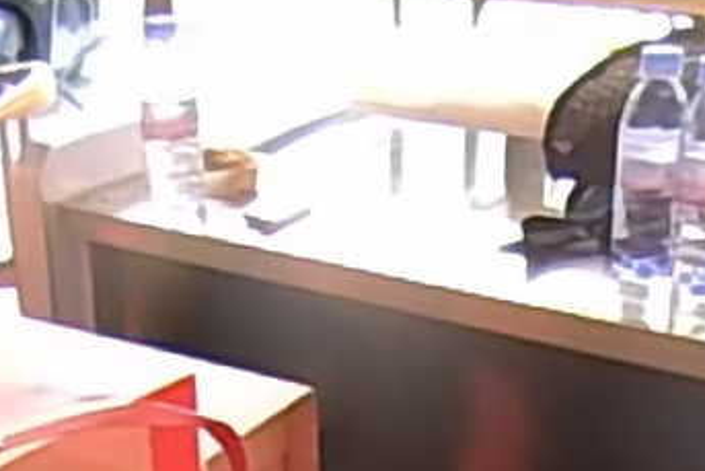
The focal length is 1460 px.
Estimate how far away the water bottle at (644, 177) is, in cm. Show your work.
Opposite edges: (661, 45), (634, 281)
Physical span ≈ 19.5 cm
Apparent span = √((661 - 634)² + (281 - 45)²) = 238 px
Distance = focal length · physical span / apparent span = 1460 · 19.5 / 238 = 119.6 cm
